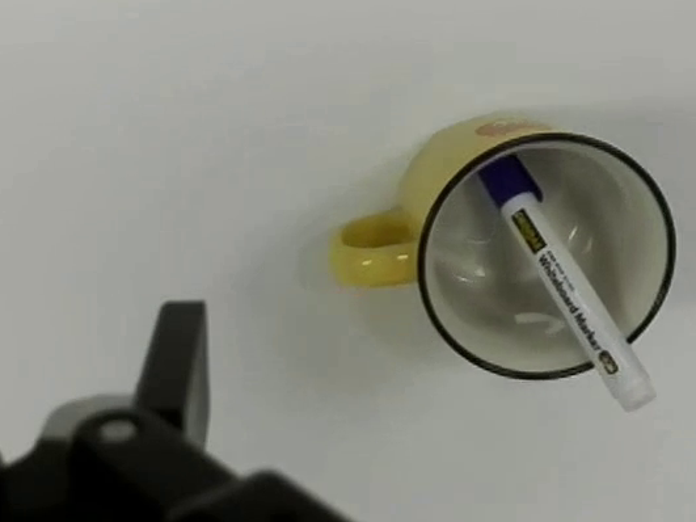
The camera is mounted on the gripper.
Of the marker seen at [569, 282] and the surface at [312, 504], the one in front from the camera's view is the surface at [312, 504].
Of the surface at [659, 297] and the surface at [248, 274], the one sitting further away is the surface at [248, 274].
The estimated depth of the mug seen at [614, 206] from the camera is 40 centimetres.
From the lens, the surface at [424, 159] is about 41 centimetres away.
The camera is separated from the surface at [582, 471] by 49 centimetres.
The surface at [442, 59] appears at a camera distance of 42 centimetres.
